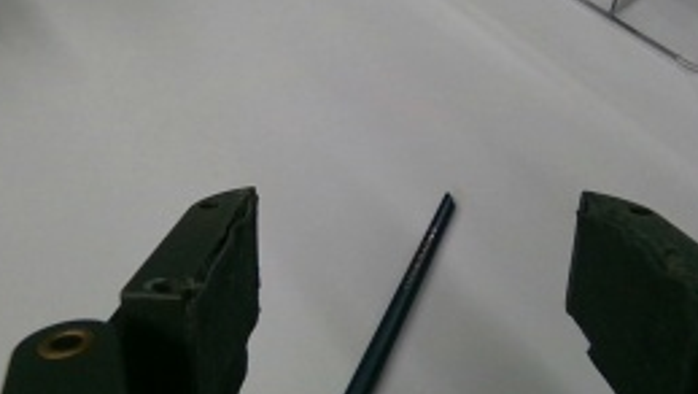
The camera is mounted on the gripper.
Which is the more faraway one, pixel (270,190) or pixel (591,322)? Format: JSON
=> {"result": "pixel (270,190)"}
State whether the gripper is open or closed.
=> The gripper is open.
Is the spot at pixel (381,354) in excess of 12 cm from the lens? Format: JSON
=> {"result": true}
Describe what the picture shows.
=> Two black gripper fingers reach over a pale, plain surface with a thin dark pencil-like stick lying between them and part of a wire object in the top right corner.
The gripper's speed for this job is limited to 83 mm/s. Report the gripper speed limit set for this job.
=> The gripper speed limit is 83 mm/s.
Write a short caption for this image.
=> Dark slender stick between gripper fingers
What's the depth of pixel (281,85) in this frame (cm)? Format: JSON
=> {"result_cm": 24.4}
distance camera pixel (111,214)
Use cm. Format: JSON
=> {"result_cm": 23.0}
